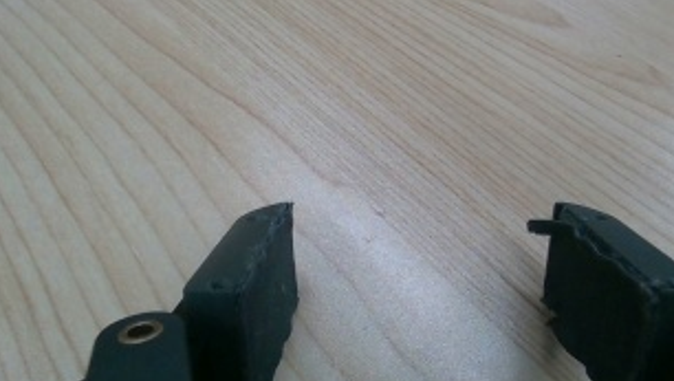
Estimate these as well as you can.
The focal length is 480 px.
the wooden table at <417, 278> camera range ... 10.8 centimetres
point <181, 245> camera range ... 11.9 centimetres
farther object (point <448, 82> | point <600, 263>) ... Point <448, 82>
point <263, 364> z-depth ... 7.3 centimetres
depth gap point <307, 51> vs point <463, 377> ... 5.7 centimetres
point <476, 300> depth (from camera) ... 10.4 centimetres
point <476, 300>–the wooden table at <417, 278> distance ... 1.4 centimetres
point-to-point distance point <181, 245>–point <463, 377> ... 7.2 centimetres
